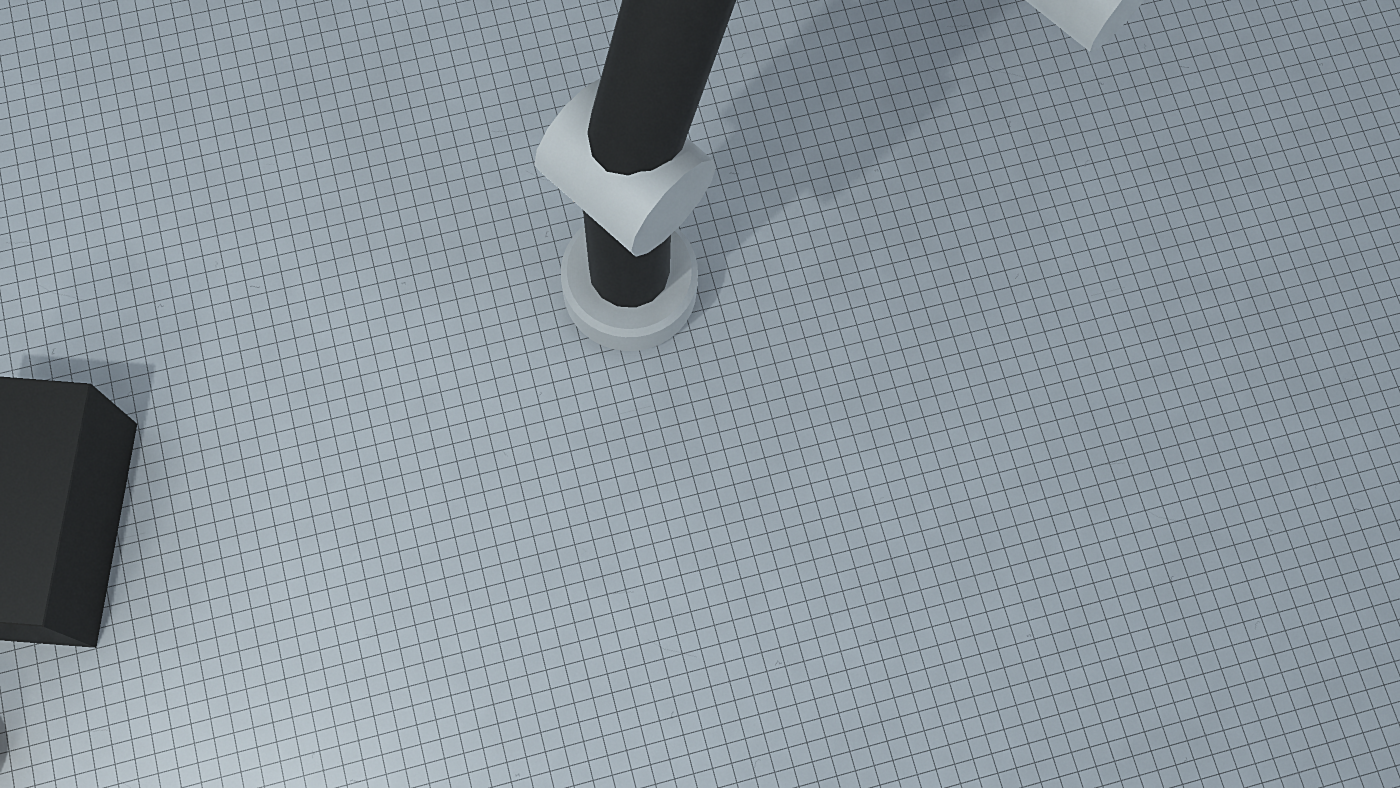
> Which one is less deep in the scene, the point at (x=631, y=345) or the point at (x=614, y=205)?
The point at (x=614, y=205)
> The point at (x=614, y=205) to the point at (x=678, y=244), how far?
About 17.9 cm
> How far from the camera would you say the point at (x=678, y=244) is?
About 98.3 cm
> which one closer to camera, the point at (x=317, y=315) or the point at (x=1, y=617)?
The point at (x=1, y=617)
